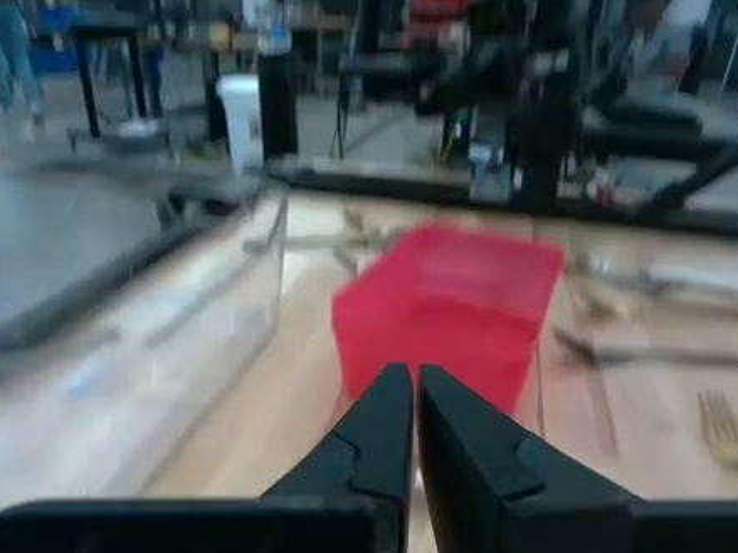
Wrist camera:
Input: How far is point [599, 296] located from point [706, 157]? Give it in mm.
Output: Looks like 642 mm.
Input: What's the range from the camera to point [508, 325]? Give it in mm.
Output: Close to 452 mm.
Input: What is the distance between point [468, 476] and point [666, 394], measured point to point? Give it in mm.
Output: Roughly 365 mm in a straight line.
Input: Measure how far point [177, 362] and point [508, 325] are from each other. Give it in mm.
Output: roughly 262 mm
